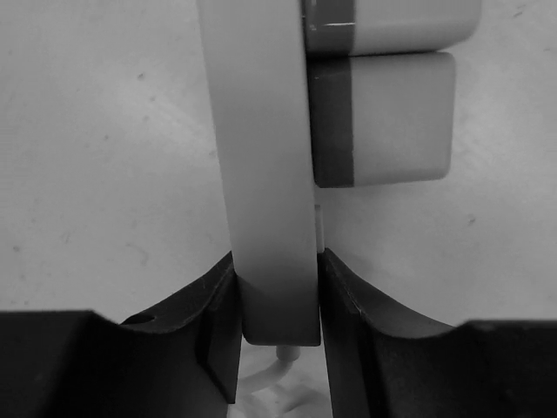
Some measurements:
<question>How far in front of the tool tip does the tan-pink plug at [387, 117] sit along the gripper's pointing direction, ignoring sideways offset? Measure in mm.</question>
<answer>8 millimetres</answer>
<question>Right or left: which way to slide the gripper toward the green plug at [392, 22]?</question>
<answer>right</answer>
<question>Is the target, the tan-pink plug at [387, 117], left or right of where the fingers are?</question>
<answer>right</answer>
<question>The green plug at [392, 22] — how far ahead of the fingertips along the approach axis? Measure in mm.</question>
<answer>16 millimetres</answer>
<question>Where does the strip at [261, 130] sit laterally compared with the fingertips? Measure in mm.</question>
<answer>6 millimetres to the left</answer>
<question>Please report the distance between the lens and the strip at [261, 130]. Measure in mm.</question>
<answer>99 millimetres</answer>
